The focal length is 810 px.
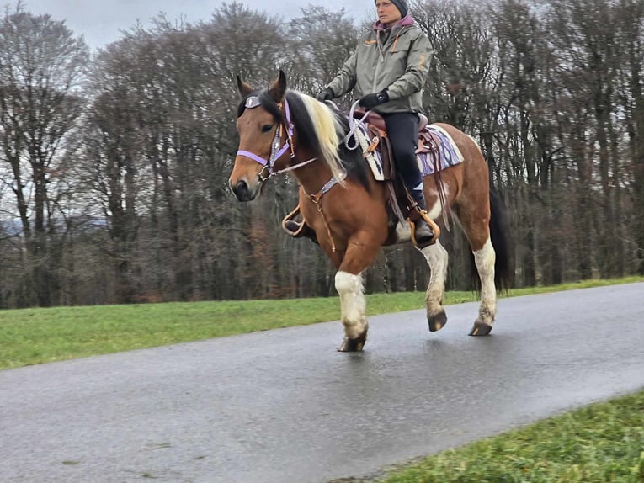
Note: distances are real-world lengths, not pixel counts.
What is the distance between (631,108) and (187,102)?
1772 cm

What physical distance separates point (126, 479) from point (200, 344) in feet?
15.3

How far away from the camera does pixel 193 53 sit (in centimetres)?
3453

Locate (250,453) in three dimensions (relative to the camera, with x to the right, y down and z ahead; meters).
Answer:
(-0.37, 1.09, 4.19)

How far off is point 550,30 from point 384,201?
27.3 m

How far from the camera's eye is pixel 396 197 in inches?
291

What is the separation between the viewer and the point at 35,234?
34.2 m

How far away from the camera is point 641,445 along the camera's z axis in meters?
3.82

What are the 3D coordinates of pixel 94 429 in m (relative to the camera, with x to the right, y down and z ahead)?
(-1.32, 1.10, 4.74)

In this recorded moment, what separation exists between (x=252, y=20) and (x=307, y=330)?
90.9ft

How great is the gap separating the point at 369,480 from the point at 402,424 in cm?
102

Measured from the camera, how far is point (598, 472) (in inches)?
139

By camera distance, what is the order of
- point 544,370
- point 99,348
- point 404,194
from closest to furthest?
point 544,370, point 404,194, point 99,348

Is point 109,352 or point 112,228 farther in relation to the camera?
point 112,228

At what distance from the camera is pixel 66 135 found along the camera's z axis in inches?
1381

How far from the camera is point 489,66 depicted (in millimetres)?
33653

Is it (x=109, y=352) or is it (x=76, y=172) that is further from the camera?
(x=76, y=172)

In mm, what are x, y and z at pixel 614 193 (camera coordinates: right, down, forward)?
(11419, -1859, 31807)

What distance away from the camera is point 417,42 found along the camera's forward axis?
24.6 ft

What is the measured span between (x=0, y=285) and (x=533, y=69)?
23366 mm

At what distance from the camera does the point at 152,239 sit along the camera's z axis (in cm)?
3397

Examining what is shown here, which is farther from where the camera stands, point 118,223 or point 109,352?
point 118,223

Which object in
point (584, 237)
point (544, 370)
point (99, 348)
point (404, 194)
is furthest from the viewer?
point (584, 237)
